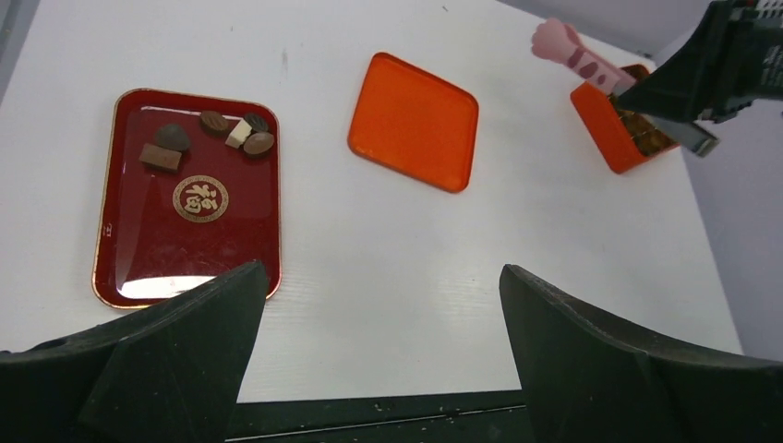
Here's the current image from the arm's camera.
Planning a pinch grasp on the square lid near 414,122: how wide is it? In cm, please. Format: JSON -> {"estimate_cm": 18.9}
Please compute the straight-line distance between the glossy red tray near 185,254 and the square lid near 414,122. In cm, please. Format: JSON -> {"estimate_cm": 35.0}
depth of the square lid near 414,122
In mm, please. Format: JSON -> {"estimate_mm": 586}
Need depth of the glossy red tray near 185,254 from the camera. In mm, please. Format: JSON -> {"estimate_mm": 412}
